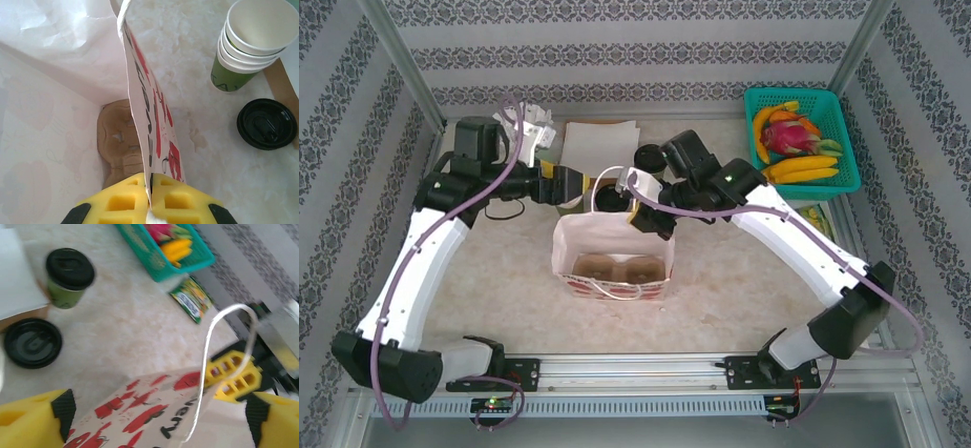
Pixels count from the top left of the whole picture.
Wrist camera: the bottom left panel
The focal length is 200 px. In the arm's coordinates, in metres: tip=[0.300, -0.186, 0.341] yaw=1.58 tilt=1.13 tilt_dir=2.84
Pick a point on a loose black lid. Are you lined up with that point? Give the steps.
Loose black lid: at (33, 342)
Spot straight below the gripper: (52, 441)
Offset right in the image ≈ -0.078 m
Offset up in the image ≈ 0.152 m
Image right, in the arm's axes = (cos(yaw), sin(yaw)) = (cos(1.58), sin(1.58)) = (-0.009, 1.000)
Image up, in the arm's axes = (-sin(yaw), cos(yaw)) = (-1.000, -0.009)
Move = offset right × image right + offset up × image up = -0.078 × (-0.009, 1.000) + 0.152 × (-1.000, -0.009) = (-0.151, -0.079) m
Target = tip + move = (0.300, -0.186) + (-0.151, -0.079) = (0.149, -0.265) m
Length of the move = √((-0.151)² + (-0.079)²) = 0.170 m
Lined up (within 0.02 m)? 0.170 ≥ 0.02, so no
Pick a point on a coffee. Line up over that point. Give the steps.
Coffee: at (70, 275)
Spot straight below the gripper: (52, 441)
Offset right in the image ≈ -0.057 m (measured parallel to the ground, though from here the point appears right of the landing spot)
Offset up in the image ≈ 0.239 m
Image right, in the arm's axes = (cos(yaw), sin(yaw)) = (cos(1.58), sin(1.58)) = (-0.009, 1.000)
Image up, in the arm's axes = (-sin(yaw), cos(yaw)) = (-1.000, -0.009)
Move = offset right × image right + offset up × image up = -0.057 × (-0.009, 1.000) + 0.239 × (-1.000, -0.009) = (-0.238, -0.059) m
Target = tip + move = (0.300, -0.186) + (-0.238, -0.059) = (0.062, -0.245) m
Length of the move = √((-0.238)² + (-0.059)²) = 0.245 m
Lined up already (within 0.02 m)? 0.245 ≥ 0.02, so no
